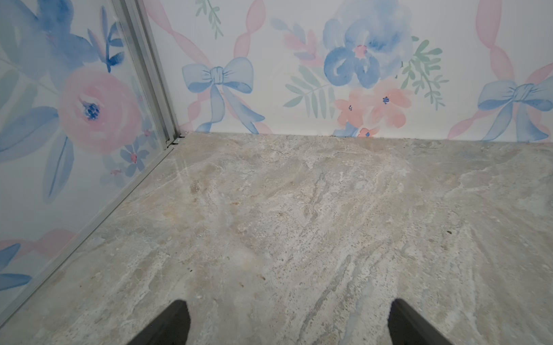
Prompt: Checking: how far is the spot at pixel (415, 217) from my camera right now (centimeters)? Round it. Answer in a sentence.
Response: The estimated depth of the spot at pixel (415, 217) from the camera is 27 centimeters.

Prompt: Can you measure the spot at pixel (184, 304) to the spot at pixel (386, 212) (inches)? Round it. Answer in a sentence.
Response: The vector from the spot at pixel (184, 304) to the spot at pixel (386, 212) has a length of 10 inches.

